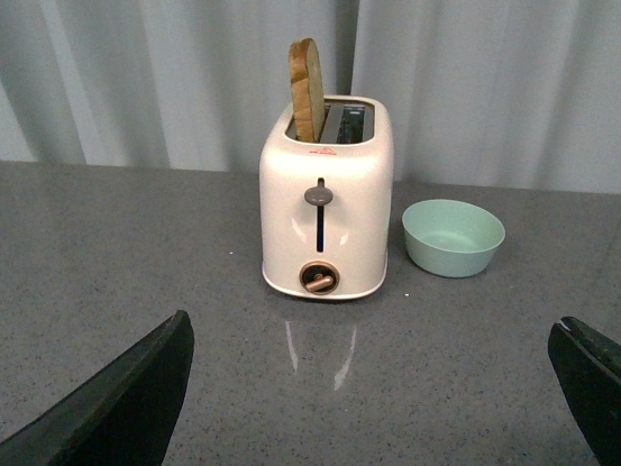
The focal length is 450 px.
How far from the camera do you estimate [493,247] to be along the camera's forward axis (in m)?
0.478

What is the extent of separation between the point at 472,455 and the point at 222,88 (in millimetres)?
589

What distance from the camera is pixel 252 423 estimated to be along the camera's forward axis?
1.150 ft

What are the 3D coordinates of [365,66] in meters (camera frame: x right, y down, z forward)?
(0.077, -0.233, 0.626)

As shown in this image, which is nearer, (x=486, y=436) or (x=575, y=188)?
(x=486, y=436)

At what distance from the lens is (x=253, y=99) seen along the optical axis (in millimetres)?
695

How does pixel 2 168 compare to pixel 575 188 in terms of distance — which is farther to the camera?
pixel 2 168

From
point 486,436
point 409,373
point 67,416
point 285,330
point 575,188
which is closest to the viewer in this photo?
point 67,416

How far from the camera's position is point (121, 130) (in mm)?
751

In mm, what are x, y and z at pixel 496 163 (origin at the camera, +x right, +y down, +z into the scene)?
(302, -113, 713)

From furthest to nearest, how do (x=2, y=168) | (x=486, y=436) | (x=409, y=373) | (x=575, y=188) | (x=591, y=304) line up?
(x=2, y=168), (x=575, y=188), (x=591, y=304), (x=409, y=373), (x=486, y=436)

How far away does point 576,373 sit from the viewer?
0.088 m

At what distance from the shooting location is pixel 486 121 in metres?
0.669

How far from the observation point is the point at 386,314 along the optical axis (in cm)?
45.8

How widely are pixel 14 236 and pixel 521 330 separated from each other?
2.051 ft

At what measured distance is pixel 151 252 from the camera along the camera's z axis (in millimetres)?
560

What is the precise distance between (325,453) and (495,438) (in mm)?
132

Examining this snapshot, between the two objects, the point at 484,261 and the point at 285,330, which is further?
the point at 484,261

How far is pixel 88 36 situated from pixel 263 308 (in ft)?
1.613

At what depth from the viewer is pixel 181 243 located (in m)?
0.578

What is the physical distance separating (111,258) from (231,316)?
7.51 inches

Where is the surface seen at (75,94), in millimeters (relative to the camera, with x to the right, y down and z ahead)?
(-359, -211, 695)

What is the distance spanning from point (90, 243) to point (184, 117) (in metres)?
0.249
